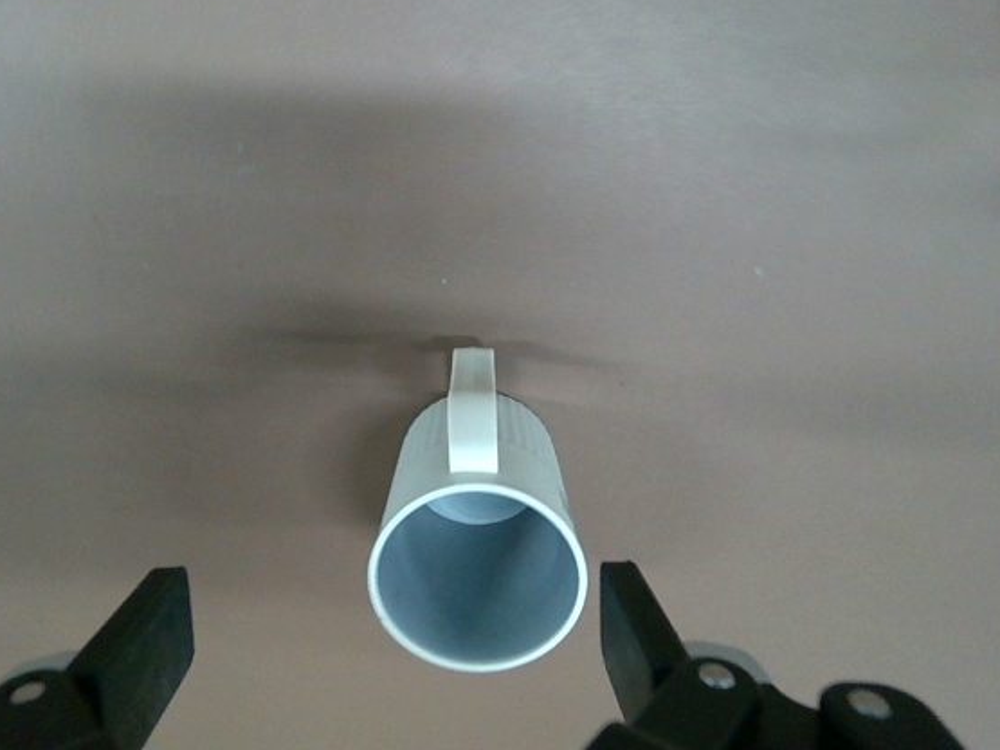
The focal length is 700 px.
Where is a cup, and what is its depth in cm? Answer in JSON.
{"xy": [472, 556], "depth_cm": 33.5}
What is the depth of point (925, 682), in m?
0.375
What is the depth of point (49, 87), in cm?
30.5
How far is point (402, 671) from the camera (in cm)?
39.3
